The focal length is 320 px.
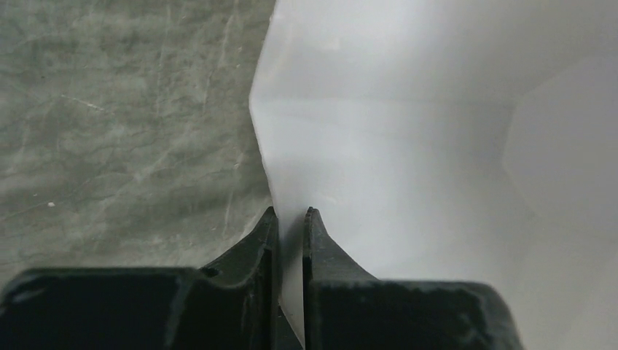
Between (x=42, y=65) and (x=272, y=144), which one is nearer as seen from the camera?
(x=42, y=65)

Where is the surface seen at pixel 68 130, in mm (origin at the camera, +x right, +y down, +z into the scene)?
(-111, -21, 145)

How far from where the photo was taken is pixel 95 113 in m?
0.148

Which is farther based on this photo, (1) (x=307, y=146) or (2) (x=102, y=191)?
(1) (x=307, y=146)

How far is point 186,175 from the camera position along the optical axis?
176 millimetres

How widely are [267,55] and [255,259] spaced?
13.1cm

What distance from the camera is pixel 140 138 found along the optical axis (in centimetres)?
16.0

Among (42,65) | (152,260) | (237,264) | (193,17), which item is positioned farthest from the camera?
(152,260)

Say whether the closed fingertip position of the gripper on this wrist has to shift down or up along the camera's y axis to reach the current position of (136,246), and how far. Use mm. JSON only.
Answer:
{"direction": "down", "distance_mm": 21}

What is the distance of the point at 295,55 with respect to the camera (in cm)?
17.8

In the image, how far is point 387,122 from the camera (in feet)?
0.687

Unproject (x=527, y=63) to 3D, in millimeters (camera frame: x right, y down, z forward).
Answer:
(143, -74, 203)

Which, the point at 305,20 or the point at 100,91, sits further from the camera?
the point at 305,20

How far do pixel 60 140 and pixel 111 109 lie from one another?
0.086 feet

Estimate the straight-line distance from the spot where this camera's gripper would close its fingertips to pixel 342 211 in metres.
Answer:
0.066

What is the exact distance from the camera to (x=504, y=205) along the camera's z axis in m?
0.244

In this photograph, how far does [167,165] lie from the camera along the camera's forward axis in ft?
0.558

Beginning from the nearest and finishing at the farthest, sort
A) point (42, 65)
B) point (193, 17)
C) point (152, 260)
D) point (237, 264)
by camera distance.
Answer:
point (237, 264)
point (42, 65)
point (193, 17)
point (152, 260)

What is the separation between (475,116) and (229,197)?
185 mm

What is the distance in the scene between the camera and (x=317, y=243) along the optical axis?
0.320 ft

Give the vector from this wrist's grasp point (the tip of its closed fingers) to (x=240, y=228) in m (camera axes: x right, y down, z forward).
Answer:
(-0.037, 0.016, 0.053)

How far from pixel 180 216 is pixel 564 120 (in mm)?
255

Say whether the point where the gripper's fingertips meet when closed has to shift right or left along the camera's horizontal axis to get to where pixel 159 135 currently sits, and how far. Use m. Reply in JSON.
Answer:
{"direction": "left", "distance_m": 0.072}

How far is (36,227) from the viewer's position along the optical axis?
0.488 ft

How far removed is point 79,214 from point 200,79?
0.091 meters

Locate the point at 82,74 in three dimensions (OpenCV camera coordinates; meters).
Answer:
(-0.102, -0.046, 0.141)

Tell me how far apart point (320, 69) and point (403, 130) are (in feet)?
0.242
